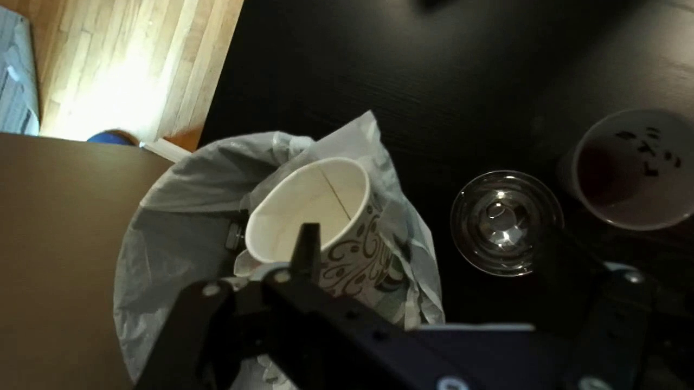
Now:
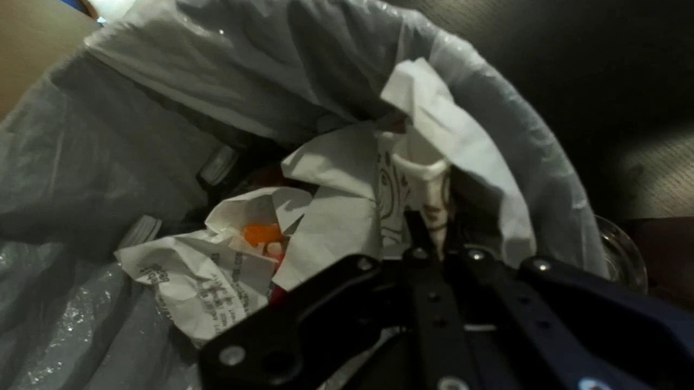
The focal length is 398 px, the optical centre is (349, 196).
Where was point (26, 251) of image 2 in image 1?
[151, 317]
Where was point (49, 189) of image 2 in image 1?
[149, 281]
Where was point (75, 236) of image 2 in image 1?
[171, 302]
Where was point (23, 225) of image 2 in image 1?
[144, 304]
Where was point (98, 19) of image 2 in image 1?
[137, 144]
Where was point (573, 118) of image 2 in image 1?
[471, 103]
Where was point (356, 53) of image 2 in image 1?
[262, 162]
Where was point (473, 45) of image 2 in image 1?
[383, 80]
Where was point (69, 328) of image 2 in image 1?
hidden
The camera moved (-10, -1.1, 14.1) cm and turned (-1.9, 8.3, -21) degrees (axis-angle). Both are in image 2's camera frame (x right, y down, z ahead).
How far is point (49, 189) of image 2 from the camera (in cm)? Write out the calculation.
In image 1: (149, 281)
Lens distortion: small
Corrected for the turn = (149, 281) rotated by (1.9, -8.3, 21) degrees = (55, 180)
Disparity in y = 180 - 189 = -9 px, too small to triangulate
Estimated depth ≈ 20.4 cm
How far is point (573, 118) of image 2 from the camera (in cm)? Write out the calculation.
In image 1: (471, 103)
Lens distortion: small
Corrected for the turn = (471, 103) rotated by (1.9, -8.3, 21) degrees = (438, 131)
Disparity in x = 438 - 573 = -135 px
Pixels from centre = 438 - 349 = 89 px
Depth = (focal length × move right - pixels from centre × move ahead) / disparity = (398 × (-10) - 89 × 14.1) / (-135) = (-3980 - 1254.9) / (-135) = -5234.9 / (-135) = 38.8 cm
